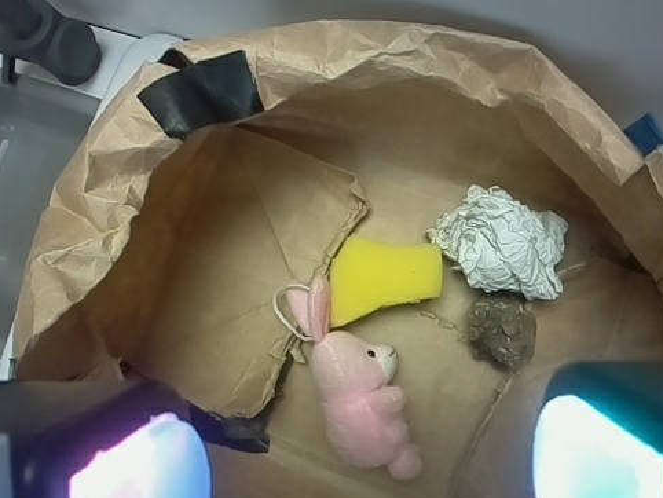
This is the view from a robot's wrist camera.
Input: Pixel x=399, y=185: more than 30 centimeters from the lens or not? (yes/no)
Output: No.
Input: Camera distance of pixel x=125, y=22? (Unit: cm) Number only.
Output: 29.5
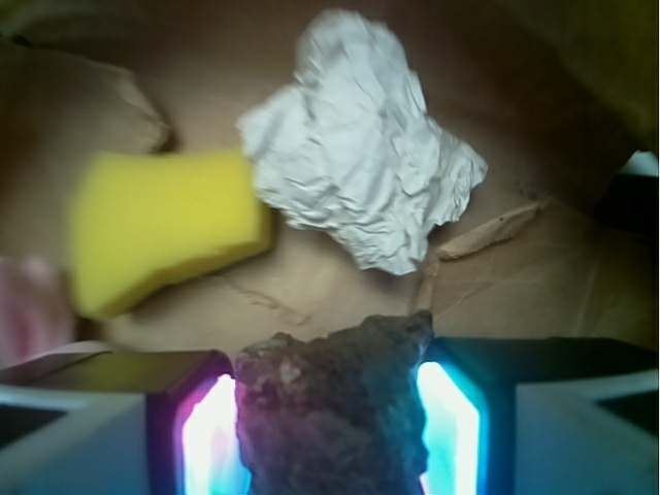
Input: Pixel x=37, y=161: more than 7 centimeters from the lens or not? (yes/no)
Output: Yes.
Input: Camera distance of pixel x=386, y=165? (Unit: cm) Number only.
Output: 6.8
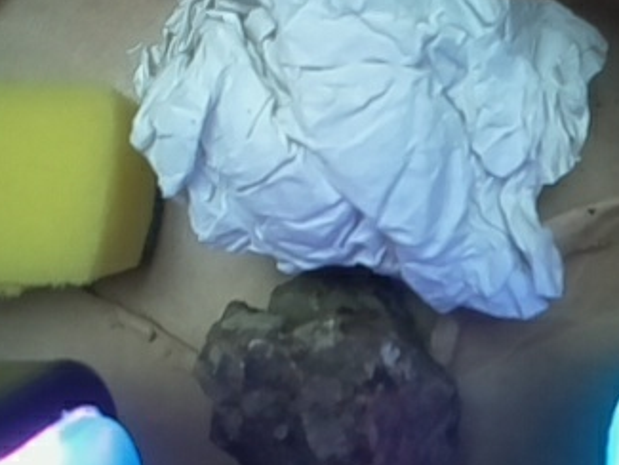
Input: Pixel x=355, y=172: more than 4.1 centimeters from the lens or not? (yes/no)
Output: Yes.
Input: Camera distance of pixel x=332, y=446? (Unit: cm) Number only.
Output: 7.3
